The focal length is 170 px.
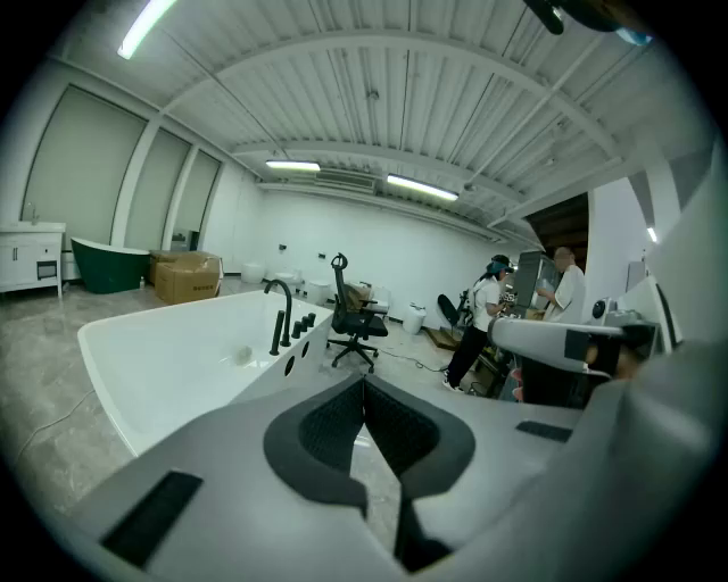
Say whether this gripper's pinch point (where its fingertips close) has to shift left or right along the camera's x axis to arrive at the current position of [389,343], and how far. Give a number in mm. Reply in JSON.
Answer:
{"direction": "right", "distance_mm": 419}

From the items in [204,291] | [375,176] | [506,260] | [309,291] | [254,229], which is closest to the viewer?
[506,260]

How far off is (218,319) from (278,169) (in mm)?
4135

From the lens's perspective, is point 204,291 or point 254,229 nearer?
point 204,291

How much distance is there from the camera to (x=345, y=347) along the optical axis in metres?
2.118

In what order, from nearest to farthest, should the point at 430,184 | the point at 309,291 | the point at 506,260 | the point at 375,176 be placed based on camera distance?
the point at 506,260
the point at 430,184
the point at 375,176
the point at 309,291

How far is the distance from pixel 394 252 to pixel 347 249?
3.589 feet

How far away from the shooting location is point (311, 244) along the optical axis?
13.371 feet

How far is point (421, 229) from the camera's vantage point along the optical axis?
147.81 inches

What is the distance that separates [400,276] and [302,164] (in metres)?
3.083

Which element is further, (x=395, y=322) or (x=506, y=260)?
(x=395, y=322)

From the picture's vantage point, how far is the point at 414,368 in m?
2.046

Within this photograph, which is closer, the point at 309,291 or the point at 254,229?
the point at 309,291

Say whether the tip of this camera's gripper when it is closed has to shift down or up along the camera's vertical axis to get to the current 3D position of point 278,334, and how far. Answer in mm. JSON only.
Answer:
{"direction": "down", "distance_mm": 127}

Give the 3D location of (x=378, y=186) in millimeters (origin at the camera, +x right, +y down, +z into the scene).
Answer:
(346, -2356, 3552)

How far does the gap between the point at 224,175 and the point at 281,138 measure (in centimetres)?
164.1

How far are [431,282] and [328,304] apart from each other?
246.3 cm

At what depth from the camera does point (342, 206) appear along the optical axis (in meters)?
3.904

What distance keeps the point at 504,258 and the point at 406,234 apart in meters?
2.458

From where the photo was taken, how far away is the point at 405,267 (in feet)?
12.701

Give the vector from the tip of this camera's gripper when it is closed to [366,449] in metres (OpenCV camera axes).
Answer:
(0.012, 0.775, 0.593)

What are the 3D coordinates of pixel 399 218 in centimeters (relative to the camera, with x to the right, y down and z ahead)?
(85.8, -167.5, 378.7)

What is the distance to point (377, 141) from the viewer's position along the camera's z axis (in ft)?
6.990

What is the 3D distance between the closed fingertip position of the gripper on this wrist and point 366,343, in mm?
2475

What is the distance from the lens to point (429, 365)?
2191 millimetres

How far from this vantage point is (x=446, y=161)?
210.6cm

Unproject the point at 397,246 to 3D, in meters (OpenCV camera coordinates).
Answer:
(0.796, -1.026, 3.849)
